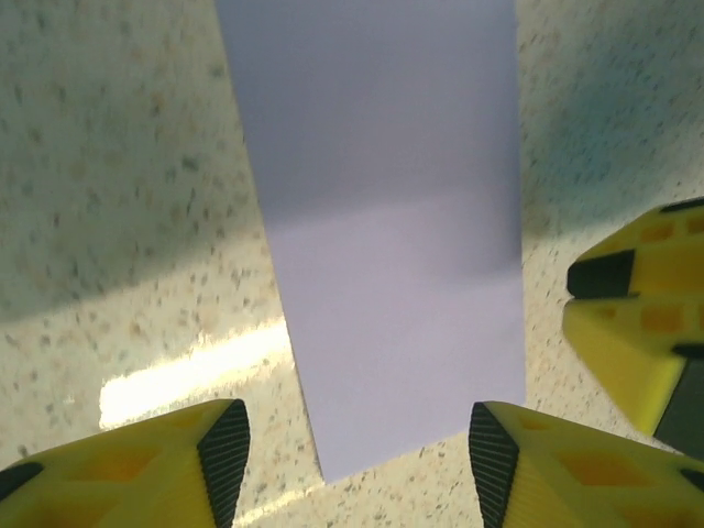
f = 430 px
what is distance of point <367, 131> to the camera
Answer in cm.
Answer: 14.0cm
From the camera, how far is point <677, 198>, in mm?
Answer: 213mm
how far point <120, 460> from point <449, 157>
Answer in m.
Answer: 0.132m
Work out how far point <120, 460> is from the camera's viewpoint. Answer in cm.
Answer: 7.0cm
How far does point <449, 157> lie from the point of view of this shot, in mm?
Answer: 154mm
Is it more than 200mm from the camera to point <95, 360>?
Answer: no
